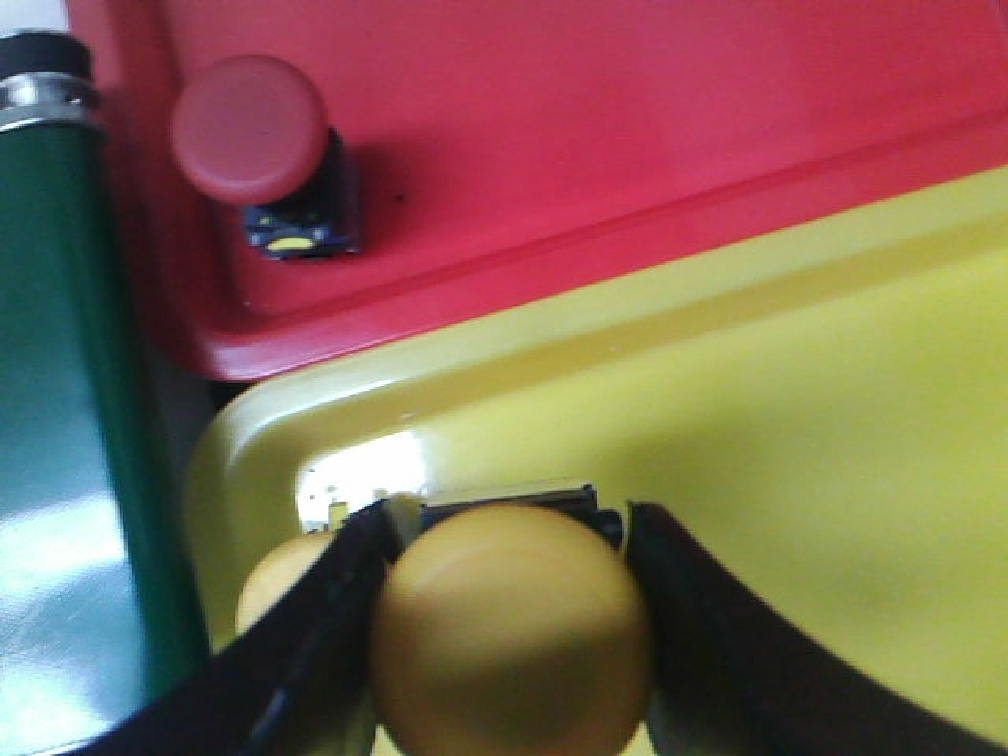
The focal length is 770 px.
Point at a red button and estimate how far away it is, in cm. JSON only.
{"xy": [249, 129], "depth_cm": 20.3}
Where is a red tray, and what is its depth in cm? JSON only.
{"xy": [547, 148], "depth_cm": 28.0}
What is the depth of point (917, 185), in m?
0.248
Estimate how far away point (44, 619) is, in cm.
19.4
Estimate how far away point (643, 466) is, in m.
0.264
